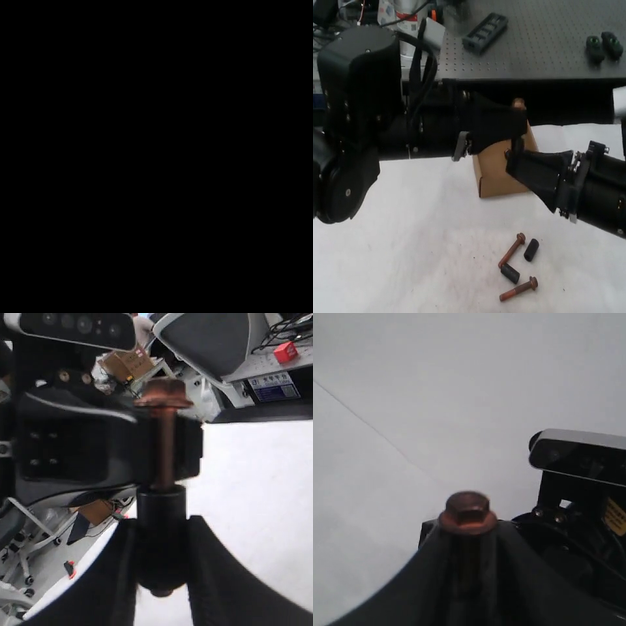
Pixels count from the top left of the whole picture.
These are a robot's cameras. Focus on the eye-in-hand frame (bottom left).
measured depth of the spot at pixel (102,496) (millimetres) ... 163
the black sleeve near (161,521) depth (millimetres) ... 111
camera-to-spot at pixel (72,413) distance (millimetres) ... 131
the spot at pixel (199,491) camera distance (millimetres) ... 653
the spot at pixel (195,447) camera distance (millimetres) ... 126
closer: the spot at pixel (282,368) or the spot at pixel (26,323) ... spot at pixel (26,323)
